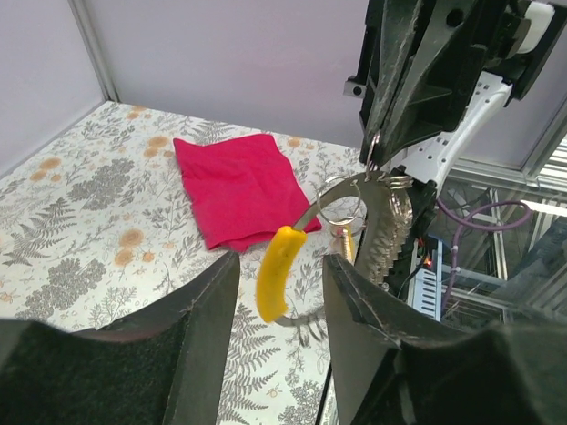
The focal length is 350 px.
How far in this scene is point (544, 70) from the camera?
60.8cm

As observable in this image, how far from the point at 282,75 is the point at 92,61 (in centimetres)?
49.1

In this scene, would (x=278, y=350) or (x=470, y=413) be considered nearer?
(x=470, y=413)

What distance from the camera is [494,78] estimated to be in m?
0.489

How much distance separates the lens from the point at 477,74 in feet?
0.653

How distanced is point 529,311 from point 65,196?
3.725 ft

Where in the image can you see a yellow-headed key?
(278, 271)

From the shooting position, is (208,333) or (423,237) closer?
(208,333)

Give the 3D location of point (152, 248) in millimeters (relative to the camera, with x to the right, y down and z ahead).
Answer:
(-214, 60, 580)

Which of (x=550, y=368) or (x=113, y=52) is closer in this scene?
(x=550, y=368)

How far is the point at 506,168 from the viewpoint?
73.5 centimetres

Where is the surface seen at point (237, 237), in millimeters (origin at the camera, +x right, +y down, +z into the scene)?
(-73, 39, 567)

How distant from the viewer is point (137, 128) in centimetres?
82.6

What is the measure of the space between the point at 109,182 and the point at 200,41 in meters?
0.365

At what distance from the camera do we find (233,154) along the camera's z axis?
725 millimetres

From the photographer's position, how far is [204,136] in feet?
2.643

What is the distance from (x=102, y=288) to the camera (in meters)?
0.527

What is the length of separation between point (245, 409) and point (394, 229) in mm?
337
